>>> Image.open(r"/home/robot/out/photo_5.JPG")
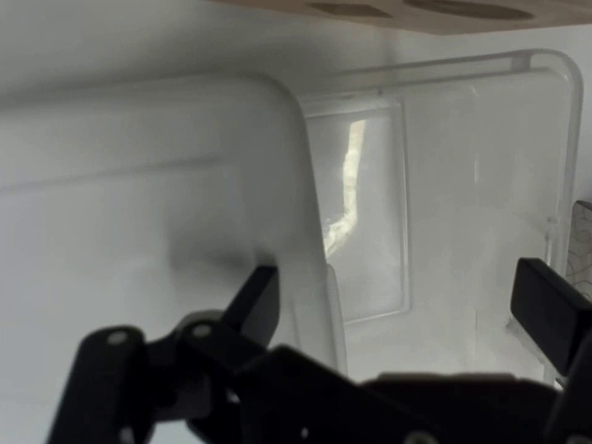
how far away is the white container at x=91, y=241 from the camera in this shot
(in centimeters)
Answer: 14.9 cm
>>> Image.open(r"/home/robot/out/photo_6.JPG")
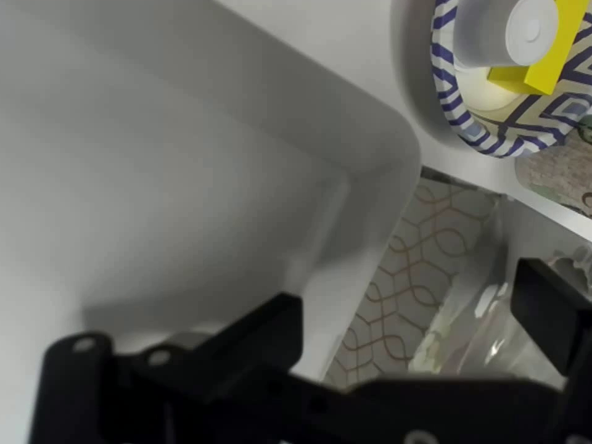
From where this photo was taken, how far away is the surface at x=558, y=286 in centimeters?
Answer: 13.3 cm
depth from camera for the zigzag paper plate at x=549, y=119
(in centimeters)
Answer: 29.9 cm
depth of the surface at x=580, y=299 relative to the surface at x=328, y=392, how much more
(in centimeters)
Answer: 4.2 cm
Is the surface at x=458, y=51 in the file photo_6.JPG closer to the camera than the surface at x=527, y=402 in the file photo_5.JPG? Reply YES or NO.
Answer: NO
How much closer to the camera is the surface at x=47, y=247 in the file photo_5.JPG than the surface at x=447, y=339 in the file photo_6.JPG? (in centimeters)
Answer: 2.3 cm
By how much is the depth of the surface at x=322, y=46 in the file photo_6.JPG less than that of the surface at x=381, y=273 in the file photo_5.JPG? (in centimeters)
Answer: 5.9 cm
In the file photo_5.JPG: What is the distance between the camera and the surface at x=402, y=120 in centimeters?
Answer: 27.4 cm
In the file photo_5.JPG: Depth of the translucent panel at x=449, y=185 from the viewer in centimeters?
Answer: 29.3 cm
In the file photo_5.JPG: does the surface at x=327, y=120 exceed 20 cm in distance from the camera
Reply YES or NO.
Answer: YES
